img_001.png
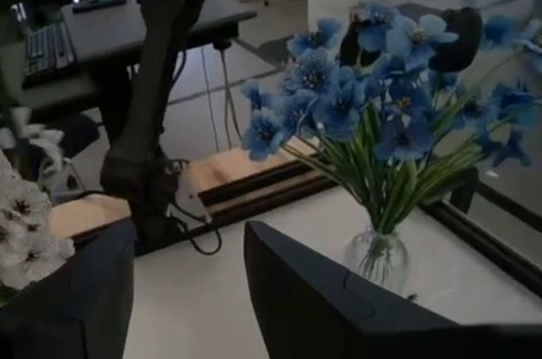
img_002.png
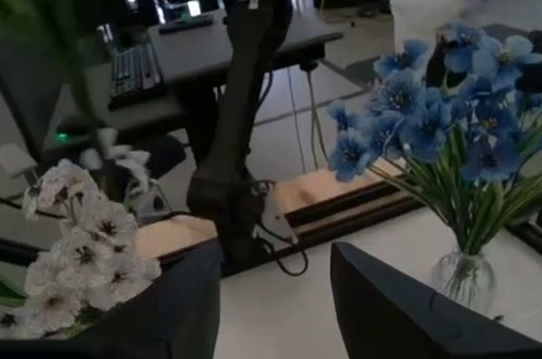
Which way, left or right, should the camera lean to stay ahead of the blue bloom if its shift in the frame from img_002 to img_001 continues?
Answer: Left.
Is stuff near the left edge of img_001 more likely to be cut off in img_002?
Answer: No.
